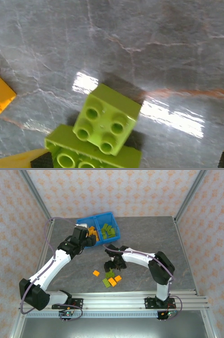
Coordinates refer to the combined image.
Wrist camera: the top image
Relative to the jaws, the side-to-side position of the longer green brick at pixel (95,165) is 2.7 centimetres left.
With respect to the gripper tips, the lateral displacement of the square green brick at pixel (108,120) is 1.6 centimetres left.
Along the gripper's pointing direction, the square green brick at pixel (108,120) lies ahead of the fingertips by 1.7 centimetres.
